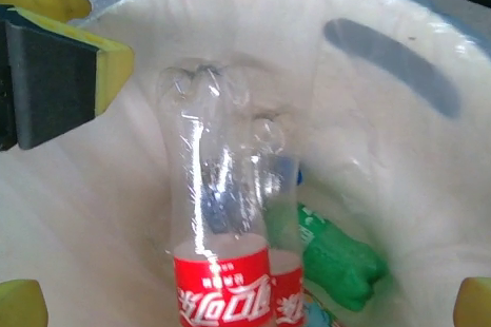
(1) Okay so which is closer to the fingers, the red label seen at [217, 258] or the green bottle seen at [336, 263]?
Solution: red label
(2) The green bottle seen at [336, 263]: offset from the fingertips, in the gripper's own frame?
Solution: 8.6 cm right, 19.7 cm down, 23.1 cm forward
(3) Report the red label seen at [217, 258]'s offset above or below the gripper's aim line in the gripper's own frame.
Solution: 9.5 cm down
